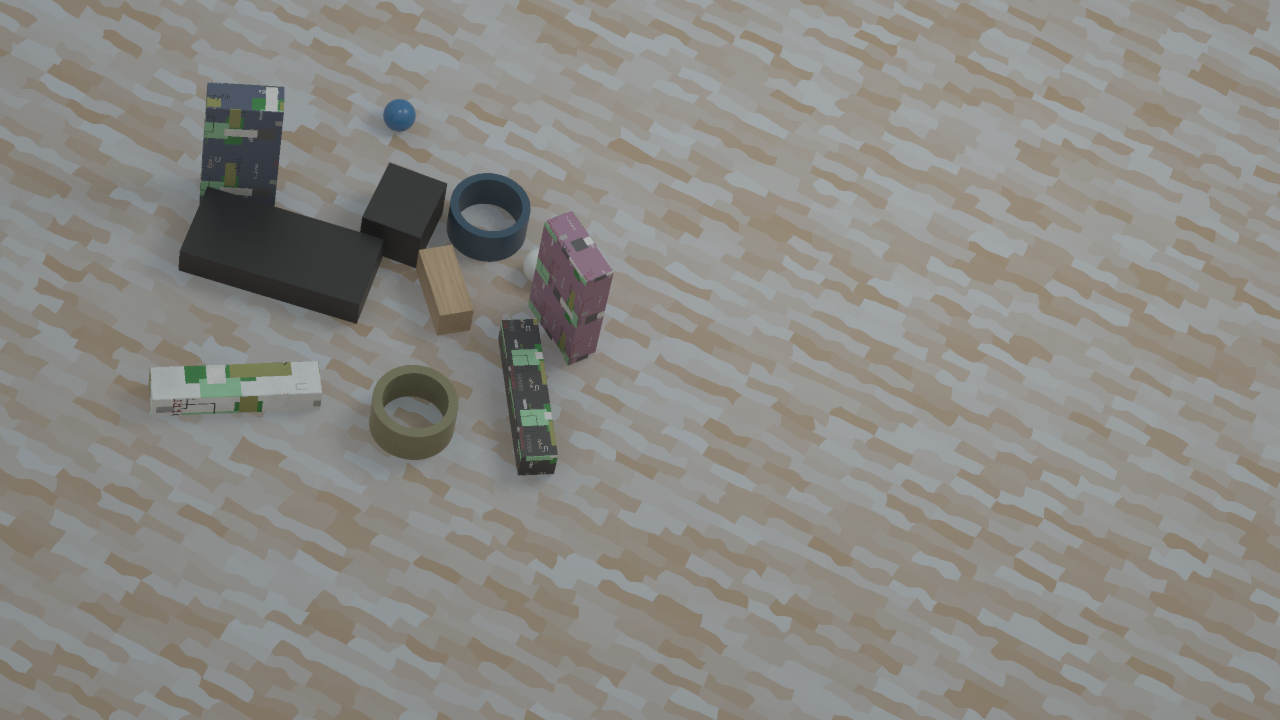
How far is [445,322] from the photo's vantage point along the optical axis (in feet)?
14.32

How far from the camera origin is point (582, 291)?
13.998 ft

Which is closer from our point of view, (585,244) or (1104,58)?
(585,244)

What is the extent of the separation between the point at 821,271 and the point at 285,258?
648 mm

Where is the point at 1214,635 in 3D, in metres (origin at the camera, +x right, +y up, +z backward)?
(0.657, -0.315, -4.298)

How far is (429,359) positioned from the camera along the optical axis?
14.313 feet

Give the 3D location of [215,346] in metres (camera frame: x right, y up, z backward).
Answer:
(-0.489, 0.016, -4.331)

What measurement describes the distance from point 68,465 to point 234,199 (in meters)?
0.40

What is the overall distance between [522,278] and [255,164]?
342mm

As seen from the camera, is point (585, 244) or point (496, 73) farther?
point (496, 73)

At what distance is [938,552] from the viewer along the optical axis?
431.0 centimetres

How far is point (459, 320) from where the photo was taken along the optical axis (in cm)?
437.0

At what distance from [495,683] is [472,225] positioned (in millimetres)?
591

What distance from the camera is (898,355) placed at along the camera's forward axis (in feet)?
14.63

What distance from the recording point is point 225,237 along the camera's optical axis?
172.08 inches

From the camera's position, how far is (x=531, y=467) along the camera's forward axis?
427.7 cm

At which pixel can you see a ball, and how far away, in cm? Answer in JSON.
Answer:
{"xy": [399, 115], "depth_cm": 451.4}
